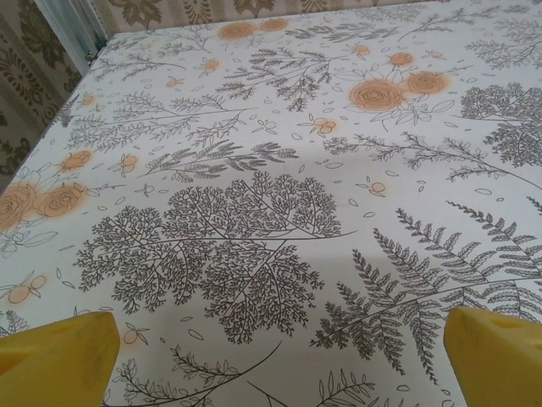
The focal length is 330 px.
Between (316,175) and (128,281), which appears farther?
(316,175)

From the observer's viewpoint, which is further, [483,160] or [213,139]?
[213,139]

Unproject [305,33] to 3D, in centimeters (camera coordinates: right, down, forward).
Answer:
(3.1, -17.0, 32.7)

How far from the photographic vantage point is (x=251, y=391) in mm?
141

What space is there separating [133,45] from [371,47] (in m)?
0.25

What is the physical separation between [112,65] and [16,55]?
0.322 feet

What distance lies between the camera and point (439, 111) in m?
0.23

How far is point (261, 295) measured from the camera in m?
0.17

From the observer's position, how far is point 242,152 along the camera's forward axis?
23.3 cm

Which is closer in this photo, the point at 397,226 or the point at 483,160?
the point at 397,226

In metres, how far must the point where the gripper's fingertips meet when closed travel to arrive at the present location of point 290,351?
0.06

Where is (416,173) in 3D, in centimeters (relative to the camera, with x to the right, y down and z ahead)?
(8.8, -1.9, 20.2)

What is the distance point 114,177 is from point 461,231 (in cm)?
22.3

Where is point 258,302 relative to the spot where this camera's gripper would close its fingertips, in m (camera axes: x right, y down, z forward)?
(-0.009, 0.015, 0.071)

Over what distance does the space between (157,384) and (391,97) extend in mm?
239

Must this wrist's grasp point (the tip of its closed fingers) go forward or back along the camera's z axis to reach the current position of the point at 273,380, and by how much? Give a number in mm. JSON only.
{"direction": "forward", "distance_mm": 49}

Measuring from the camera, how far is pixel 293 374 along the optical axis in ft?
0.47

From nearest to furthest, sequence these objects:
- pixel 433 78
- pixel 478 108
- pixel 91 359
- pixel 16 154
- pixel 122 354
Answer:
pixel 91 359 < pixel 122 354 < pixel 478 108 < pixel 433 78 < pixel 16 154

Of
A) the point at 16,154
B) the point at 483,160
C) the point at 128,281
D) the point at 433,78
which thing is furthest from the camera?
the point at 16,154

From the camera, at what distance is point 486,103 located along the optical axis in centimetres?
23.4

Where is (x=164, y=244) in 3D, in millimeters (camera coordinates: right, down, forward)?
(-64, 24, 193)

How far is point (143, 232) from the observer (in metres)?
0.20

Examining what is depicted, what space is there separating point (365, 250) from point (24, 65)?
1.279ft

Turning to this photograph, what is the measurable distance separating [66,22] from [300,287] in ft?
1.43

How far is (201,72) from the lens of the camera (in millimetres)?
304

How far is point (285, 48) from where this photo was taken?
0.31 m

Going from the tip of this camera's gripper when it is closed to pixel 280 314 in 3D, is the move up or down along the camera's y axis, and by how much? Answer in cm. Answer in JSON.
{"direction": "down", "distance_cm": 1.9}
